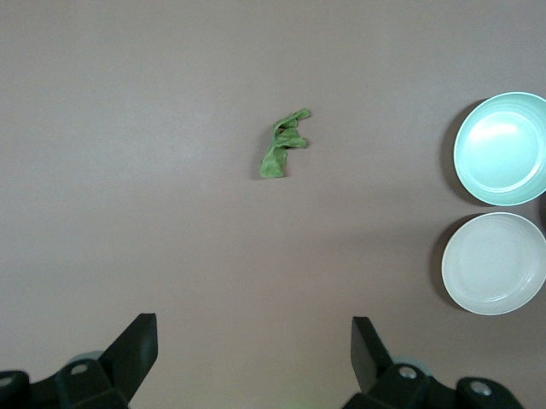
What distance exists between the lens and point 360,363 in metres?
0.135

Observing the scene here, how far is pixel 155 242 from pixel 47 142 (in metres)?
0.269

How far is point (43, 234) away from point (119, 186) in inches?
7.11

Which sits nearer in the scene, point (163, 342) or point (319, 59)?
point (319, 59)

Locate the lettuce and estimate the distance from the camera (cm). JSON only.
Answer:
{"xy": [283, 143], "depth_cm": 57.2}

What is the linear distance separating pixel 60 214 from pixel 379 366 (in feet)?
2.231

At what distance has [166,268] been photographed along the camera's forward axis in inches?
25.16

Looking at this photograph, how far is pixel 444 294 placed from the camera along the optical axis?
2.108ft

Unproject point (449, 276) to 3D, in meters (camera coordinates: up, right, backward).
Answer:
(-0.131, 0.331, -0.627)

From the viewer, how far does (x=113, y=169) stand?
612mm

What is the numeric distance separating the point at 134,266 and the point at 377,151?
1.673 ft

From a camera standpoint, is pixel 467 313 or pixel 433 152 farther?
pixel 467 313

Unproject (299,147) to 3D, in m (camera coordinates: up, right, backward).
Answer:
(0.110, 0.044, -0.604)

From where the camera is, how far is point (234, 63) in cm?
58.3

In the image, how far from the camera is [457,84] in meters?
0.586

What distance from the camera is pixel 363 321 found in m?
0.142

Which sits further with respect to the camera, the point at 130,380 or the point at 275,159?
the point at 275,159

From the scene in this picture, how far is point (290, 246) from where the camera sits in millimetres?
631
